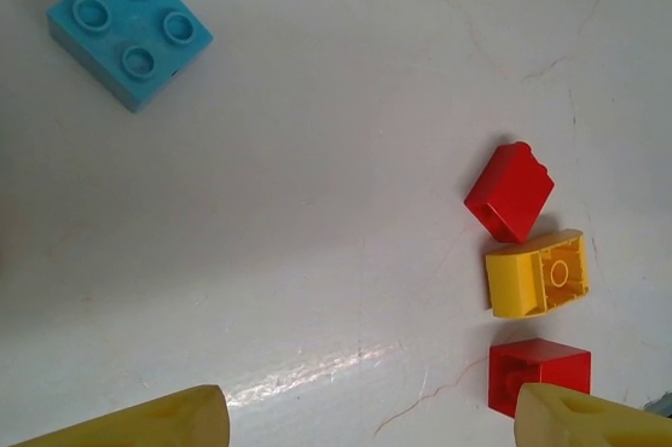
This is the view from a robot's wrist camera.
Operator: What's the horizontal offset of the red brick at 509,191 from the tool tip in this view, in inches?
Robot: Right by 2.6 in
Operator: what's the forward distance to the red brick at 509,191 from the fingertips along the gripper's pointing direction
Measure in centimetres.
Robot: 14.0 cm
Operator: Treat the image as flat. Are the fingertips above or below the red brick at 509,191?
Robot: Below
